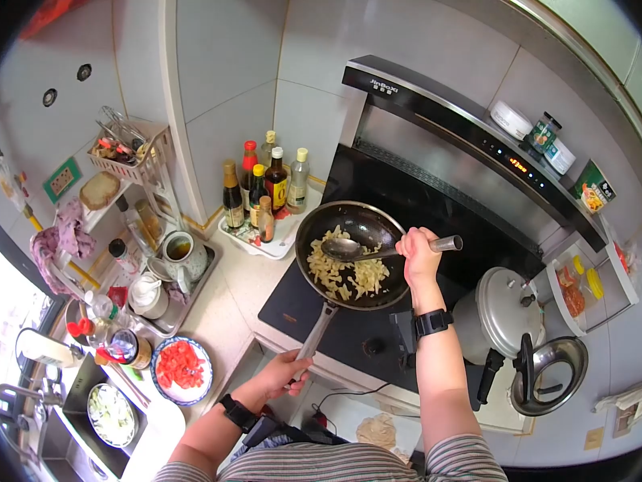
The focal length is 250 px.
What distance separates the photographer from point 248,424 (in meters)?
0.317

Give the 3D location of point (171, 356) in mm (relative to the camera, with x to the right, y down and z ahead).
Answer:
(-395, 296, 507)

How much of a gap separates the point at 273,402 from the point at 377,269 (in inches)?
39.75

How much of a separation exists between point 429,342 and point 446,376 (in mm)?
65

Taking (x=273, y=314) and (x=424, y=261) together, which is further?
(x=273, y=314)

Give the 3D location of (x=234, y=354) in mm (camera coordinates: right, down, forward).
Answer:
(-228, 293, 564)

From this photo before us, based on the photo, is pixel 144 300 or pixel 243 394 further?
pixel 144 300

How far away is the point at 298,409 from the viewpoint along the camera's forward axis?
43.76 inches

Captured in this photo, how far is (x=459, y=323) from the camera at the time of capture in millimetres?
580

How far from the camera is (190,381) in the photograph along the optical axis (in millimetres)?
483

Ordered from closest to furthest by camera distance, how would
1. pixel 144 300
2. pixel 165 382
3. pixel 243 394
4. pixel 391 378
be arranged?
pixel 243 394
pixel 165 382
pixel 144 300
pixel 391 378

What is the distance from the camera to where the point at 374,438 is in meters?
1.059

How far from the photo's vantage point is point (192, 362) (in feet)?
1.674

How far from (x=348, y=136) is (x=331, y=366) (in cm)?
63.7

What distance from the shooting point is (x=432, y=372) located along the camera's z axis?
1.019 ft

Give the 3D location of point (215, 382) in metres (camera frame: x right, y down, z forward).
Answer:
(-0.274, 0.358, 0.515)

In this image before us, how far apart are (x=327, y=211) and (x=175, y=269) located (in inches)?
18.42

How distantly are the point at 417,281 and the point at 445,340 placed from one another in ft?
0.345

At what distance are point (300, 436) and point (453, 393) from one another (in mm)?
345

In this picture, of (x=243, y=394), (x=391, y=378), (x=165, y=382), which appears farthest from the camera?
(x=391, y=378)

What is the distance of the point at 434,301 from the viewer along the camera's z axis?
0.353 m

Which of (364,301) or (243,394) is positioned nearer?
(243,394)

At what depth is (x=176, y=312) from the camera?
61.0 centimetres
